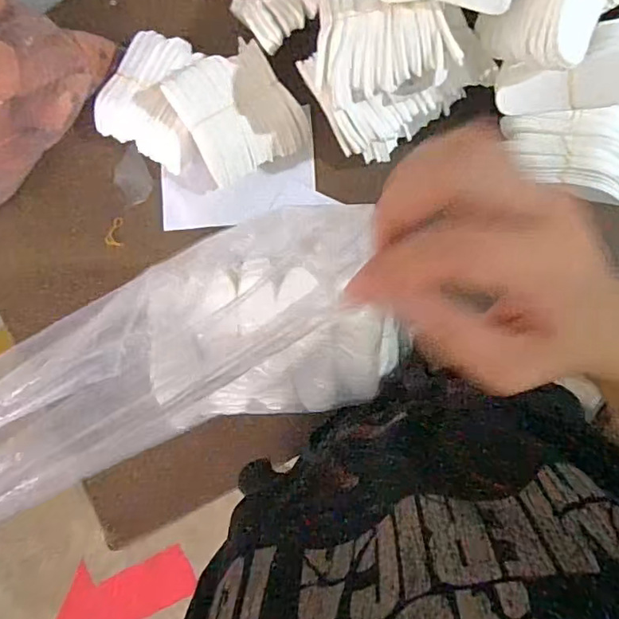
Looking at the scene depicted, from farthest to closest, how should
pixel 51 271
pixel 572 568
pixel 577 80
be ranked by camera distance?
pixel 51 271 > pixel 577 80 > pixel 572 568

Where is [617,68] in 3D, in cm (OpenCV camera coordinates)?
(28.2, -22.3, 48.4)

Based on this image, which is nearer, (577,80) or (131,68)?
(577,80)

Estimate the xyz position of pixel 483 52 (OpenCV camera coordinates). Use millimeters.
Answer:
(190, -281, 574)

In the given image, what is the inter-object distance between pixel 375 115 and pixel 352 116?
0.087ft

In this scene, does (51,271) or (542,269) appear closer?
(542,269)

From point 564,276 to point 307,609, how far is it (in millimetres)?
211

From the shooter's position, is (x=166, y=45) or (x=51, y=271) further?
(x=51, y=271)

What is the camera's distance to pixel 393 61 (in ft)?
1.751

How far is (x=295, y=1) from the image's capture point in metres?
0.607

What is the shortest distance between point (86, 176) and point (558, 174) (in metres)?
0.704

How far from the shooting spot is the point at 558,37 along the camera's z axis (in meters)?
0.475

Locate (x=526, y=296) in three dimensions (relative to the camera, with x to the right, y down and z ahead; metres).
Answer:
(0.089, -0.006, 0.220)

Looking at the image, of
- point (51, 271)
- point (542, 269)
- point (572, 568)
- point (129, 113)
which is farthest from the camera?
point (51, 271)

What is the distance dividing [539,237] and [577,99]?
15.46 inches

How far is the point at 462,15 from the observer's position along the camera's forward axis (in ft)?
1.864

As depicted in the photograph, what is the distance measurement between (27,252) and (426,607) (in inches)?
32.23

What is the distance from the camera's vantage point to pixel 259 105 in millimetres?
652

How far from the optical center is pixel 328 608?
0.939ft

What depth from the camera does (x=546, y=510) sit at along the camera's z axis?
29.5cm

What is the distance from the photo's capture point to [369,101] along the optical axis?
1.867 ft

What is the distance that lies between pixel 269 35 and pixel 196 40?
240 millimetres

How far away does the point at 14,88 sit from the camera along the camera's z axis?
0.610 m
